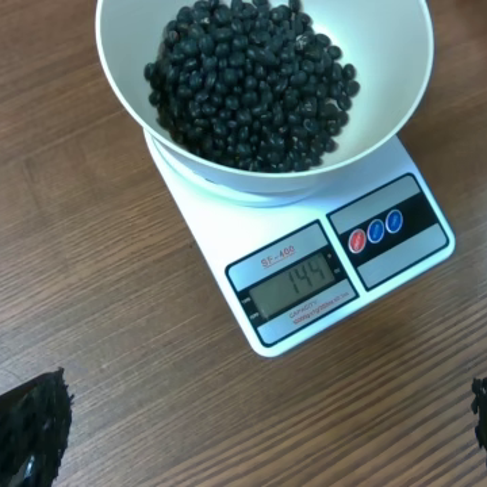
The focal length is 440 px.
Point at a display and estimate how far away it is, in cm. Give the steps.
Position in the image: (307, 276)
Opposite edges: (255, 305), (328, 265)
Size in the image = √((328 - 255)² + (305 - 265)²) = 83 px
Physical size ≈ 5.1 cm
Distance from the camera = focal length · physical size / size in the image = 440 · 5.1 / 83 = 27.0 cm
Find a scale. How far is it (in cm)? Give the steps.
Position in the image: (311, 250)
Opposite edges: (201, 250), (401, 145)
Size in the image = √((401 - 201)² + (250 - 145)²) = 226 px
Physical size ≈ 15.0 cm
Distance from the camera = focal length · physical size / size in the image = 440 · 15.0 / 226 = 29.2 cm
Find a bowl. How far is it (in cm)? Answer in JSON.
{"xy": [380, 31], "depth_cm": 26.3}
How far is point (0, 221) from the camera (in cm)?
28.2
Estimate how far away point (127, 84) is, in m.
0.226
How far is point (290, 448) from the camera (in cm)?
26.7
